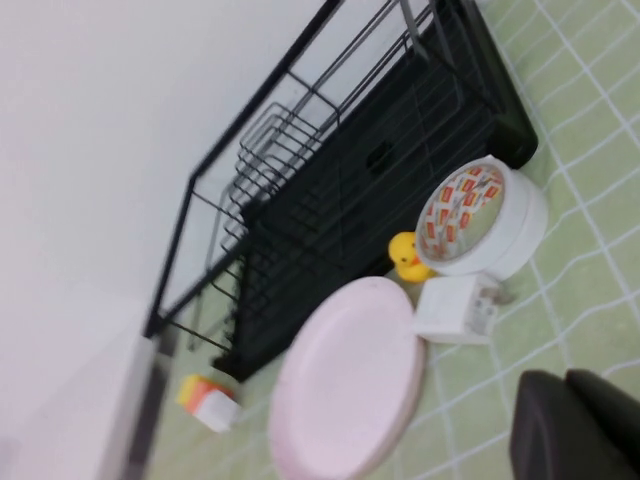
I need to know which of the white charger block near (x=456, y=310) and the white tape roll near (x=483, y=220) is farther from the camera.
white tape roll
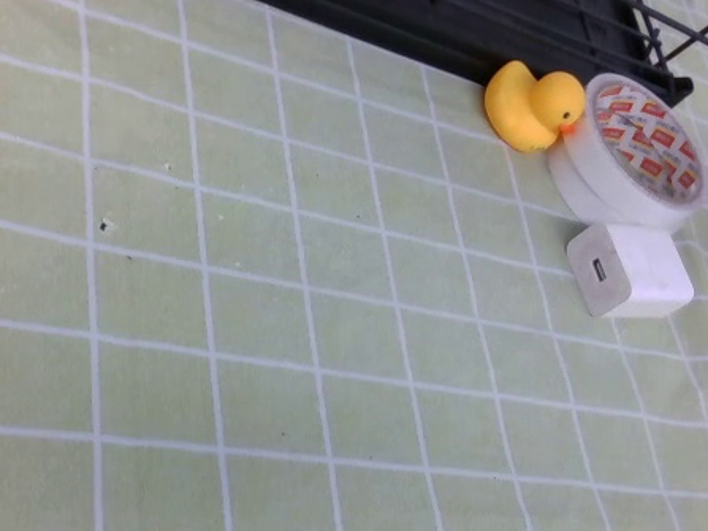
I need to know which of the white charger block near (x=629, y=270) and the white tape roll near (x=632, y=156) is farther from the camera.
white tape roll
